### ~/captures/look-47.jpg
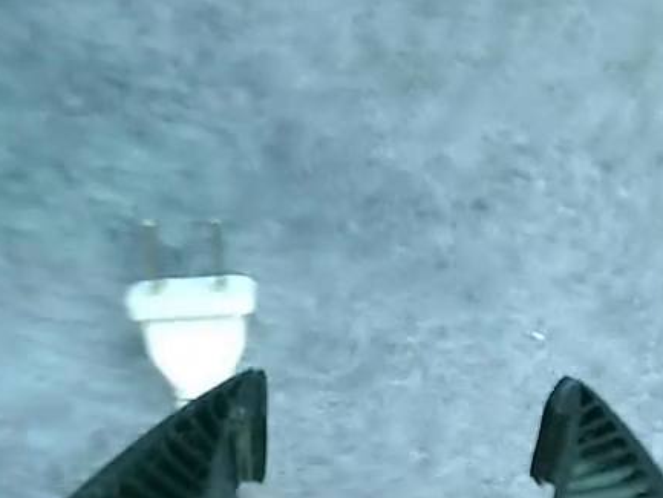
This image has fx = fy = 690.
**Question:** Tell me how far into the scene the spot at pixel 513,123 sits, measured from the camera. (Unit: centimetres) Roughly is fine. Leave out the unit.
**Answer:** 14

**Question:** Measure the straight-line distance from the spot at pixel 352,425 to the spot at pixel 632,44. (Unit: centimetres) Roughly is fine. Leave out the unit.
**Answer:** 10

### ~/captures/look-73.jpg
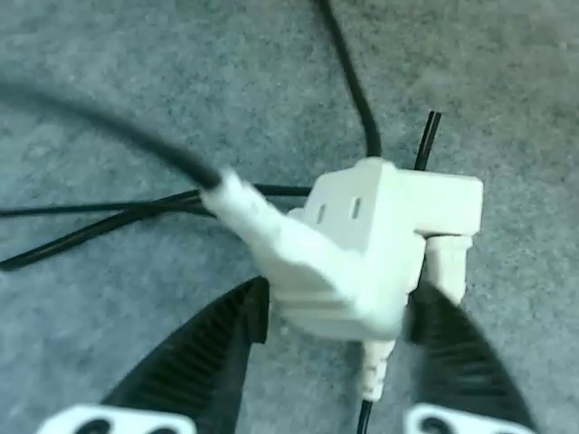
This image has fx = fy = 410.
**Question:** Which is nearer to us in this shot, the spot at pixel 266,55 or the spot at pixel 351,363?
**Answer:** spot at pixel 351,363

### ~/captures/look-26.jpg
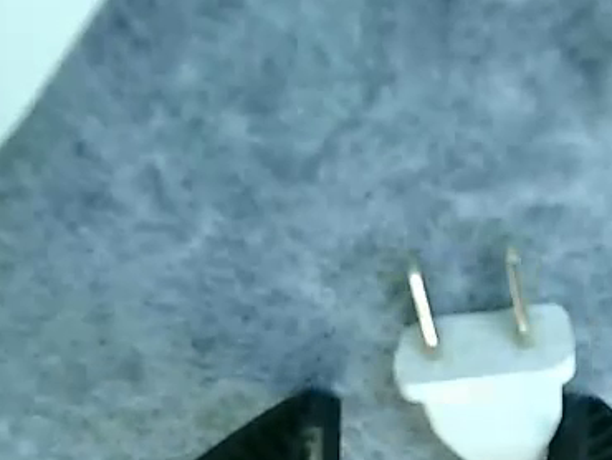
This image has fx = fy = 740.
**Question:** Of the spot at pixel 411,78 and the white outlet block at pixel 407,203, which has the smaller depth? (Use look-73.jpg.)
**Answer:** white outlet block at pixel 407,203

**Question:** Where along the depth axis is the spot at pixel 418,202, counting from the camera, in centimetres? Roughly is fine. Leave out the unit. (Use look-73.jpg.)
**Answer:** 14

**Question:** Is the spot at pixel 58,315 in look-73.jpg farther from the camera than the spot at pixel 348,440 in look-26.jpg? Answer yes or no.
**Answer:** Yes.

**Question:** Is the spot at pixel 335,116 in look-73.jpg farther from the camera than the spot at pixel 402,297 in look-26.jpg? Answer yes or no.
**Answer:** Yes.

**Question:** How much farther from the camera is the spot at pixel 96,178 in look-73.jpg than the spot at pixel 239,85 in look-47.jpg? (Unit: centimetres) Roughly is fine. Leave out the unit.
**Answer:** 3

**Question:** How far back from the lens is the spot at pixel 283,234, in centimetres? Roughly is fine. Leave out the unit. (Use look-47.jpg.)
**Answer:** 14

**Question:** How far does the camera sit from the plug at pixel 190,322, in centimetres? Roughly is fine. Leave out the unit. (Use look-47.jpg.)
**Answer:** 14

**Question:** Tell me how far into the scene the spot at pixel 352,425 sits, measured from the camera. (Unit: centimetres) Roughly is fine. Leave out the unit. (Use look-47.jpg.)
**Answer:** 15

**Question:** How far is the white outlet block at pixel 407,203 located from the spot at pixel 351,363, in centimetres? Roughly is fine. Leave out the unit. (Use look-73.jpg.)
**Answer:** 7

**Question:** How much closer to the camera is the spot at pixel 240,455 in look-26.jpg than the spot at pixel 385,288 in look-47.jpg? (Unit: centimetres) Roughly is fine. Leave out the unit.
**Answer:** 4

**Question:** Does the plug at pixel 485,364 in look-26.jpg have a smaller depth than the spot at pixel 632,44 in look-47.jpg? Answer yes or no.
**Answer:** Yes.

